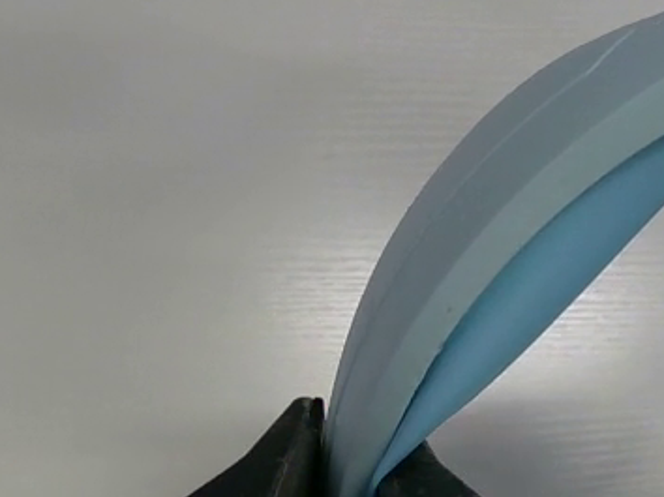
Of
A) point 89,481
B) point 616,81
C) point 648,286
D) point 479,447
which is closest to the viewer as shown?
point 616,81

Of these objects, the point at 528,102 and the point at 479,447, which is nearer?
the point at 528,102

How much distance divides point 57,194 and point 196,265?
0.062 metres

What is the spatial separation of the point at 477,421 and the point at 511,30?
0.187 metres

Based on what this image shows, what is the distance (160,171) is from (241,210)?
3.7 cm

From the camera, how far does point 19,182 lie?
11.96 inches

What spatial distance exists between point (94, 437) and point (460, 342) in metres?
0.212

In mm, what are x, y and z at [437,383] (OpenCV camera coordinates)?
(15, 19, 102)

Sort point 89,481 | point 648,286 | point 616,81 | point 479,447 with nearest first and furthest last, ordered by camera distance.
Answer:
point 616,81
point 89,481
point 479,447
point 648,286

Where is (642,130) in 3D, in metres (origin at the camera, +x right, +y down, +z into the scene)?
(0.039, -0.015, 0.093)

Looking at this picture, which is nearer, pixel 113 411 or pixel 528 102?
pixel 528 102

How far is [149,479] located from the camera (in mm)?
272

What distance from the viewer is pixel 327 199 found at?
0.318 m

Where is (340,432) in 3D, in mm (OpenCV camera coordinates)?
(1, 27, 106)

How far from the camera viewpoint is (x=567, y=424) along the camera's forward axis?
29.9 centimetres

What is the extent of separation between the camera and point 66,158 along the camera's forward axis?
0.309 m

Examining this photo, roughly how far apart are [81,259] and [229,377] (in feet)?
0.245

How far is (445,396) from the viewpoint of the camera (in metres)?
0.103

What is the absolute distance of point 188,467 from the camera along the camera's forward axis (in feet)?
0.904

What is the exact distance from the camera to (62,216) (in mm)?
301

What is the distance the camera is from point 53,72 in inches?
12.63

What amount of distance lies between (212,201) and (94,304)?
2.48 inches

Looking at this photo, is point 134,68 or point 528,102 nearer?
point 528,102
